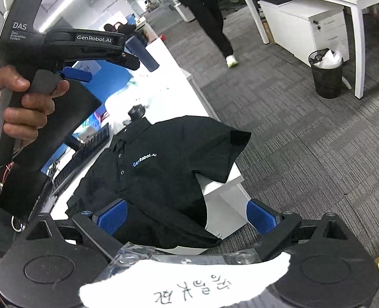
Operator: Order the black polo shirt located at (167, 167) and the keyboard located at (72, 163) by distance to the camera: which is closest?
Robot: black polo shirt
Operator: Verify: the white table located at (220, 191) has smaller depth from the camera than the spot at pixel (283, 99).
Robot: Yes.
Operator: Tell me how far into the scene the monitor located at (49, 130) sits, measured from the camera. (Unit: cm) Leave out the unit.
Robot: 67.8
Operator: Hey, which is nearer the camera, the spot at pixel (169, 174) or the spot at pixel (246, 19)?
Robot: spot at pixel (169, 174)
Operator: how far is it the black polo shirt located at (167, 167) to the monitor located at (49, 130)
(Unit: cm) Leave out the unit.
Robot: 61.8
